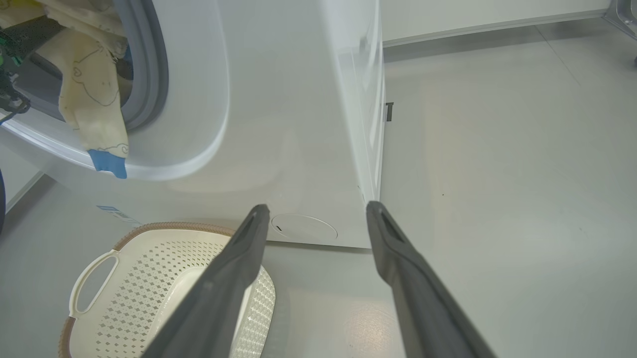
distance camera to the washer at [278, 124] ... 216 millimeters
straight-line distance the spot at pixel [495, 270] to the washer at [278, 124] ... 366 millimeters
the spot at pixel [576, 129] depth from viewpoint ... 446 millimeters
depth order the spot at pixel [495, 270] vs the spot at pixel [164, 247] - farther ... the spot at pixel [164, 247]
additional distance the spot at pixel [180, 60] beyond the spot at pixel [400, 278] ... 138 millimeters
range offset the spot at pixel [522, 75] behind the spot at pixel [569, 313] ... 284 millimeters
